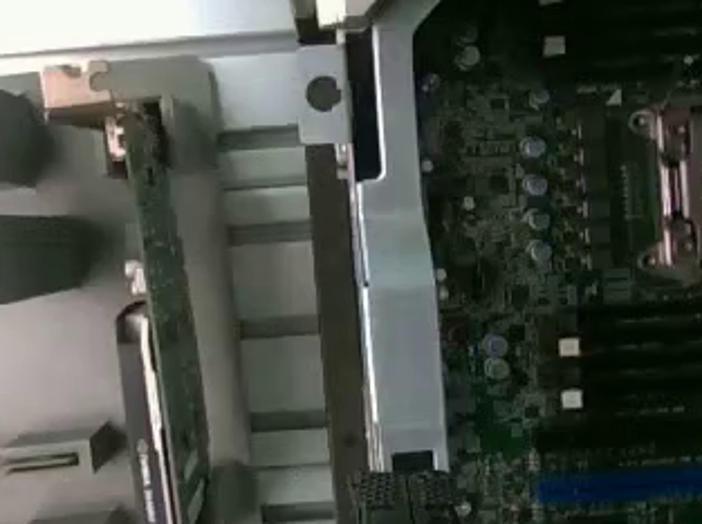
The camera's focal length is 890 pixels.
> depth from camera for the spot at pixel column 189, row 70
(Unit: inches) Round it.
14
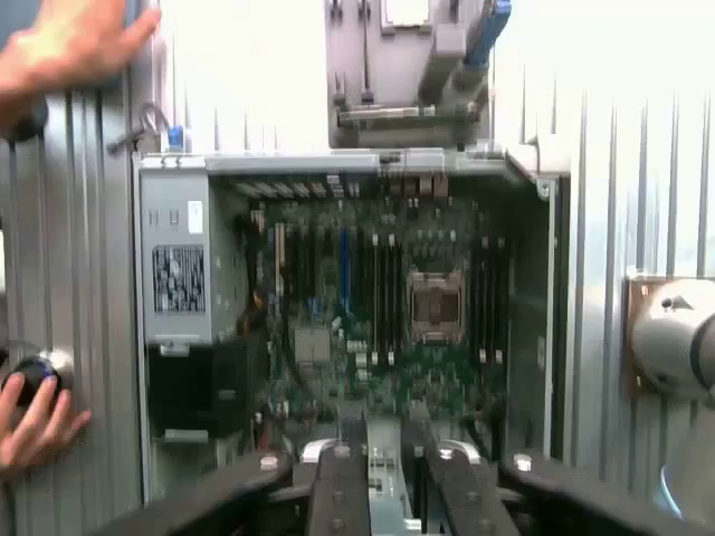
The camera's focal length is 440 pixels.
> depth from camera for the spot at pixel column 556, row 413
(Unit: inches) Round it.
12
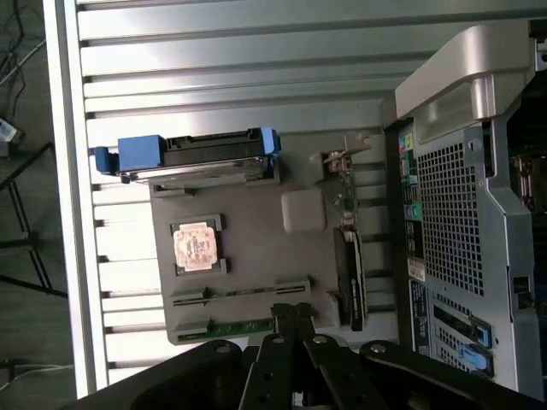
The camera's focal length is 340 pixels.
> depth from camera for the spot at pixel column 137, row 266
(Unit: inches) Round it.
14
